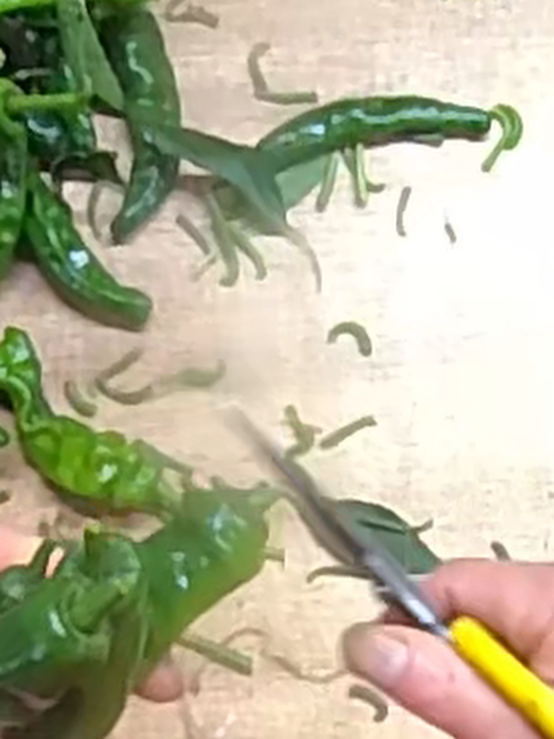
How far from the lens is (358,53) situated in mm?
570

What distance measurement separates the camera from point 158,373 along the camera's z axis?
54.8 centimetres

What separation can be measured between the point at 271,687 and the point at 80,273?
0.618 ft

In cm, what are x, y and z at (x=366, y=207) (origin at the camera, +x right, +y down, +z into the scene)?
(4.0, -7.1, 55.4)

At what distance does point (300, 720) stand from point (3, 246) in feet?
0.753

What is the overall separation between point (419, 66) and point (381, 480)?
189 millimetres

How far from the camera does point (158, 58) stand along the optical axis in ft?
1.857

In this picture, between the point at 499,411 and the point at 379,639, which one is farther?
the point at 499,411

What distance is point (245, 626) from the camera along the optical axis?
0.524 metres

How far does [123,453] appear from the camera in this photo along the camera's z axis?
0.511 meters

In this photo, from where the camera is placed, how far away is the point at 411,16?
0.574 meters

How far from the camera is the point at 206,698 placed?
522 mm

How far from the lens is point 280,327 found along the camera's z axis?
0.548 m

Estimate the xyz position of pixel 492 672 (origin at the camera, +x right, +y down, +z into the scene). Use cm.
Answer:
(5.7, 8.0, 33.5)

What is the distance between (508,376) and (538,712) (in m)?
0.231

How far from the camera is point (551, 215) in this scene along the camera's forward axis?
0.553 m

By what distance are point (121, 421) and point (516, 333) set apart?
17.3 centimetres

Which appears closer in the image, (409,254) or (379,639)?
(379,639)

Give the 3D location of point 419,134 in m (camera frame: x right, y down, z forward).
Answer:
(0.064, -0.105, 0.558)

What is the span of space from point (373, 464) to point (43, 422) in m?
0.137
